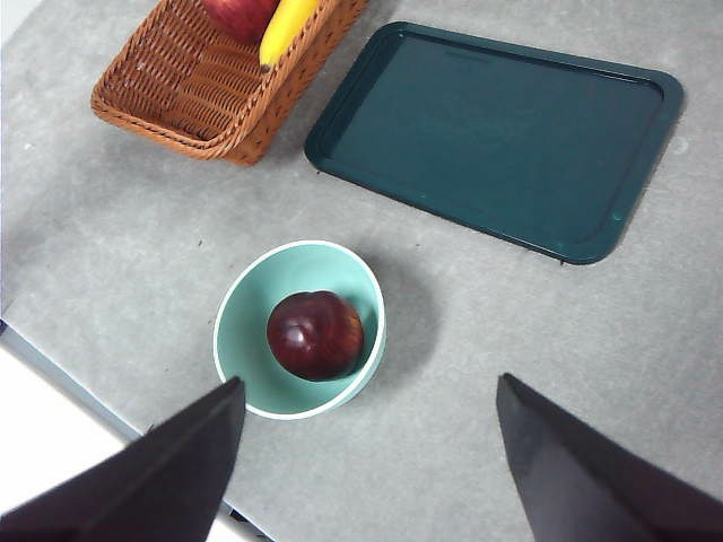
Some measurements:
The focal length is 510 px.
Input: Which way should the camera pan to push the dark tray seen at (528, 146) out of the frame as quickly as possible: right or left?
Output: Left
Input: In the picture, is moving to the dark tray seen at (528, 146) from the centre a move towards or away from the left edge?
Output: Away from
